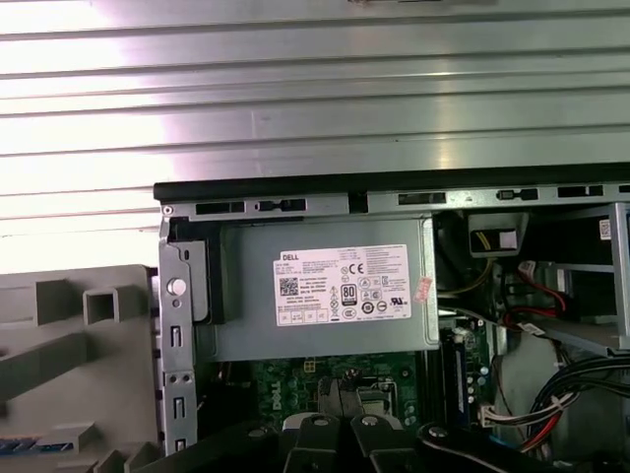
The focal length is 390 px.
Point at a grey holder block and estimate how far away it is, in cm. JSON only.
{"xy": [116, 304], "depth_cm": 33.2}
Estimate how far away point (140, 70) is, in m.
0.384
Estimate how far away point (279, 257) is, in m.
0.224
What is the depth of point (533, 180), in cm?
21.8
